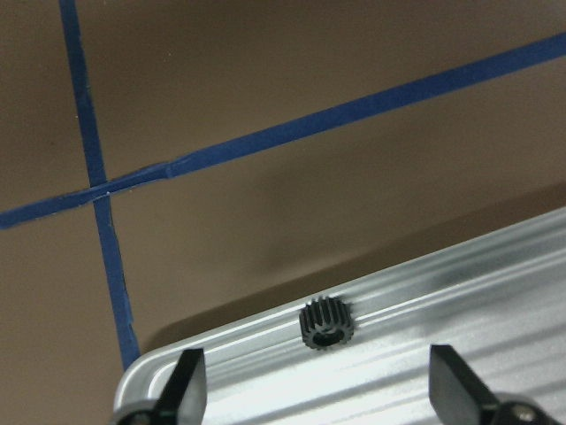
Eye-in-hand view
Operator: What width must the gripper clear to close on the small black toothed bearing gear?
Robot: I'd say 20 millimeters.
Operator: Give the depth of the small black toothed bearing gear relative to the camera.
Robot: The camera is 164 millimeters from the small black toothed bearing gear.
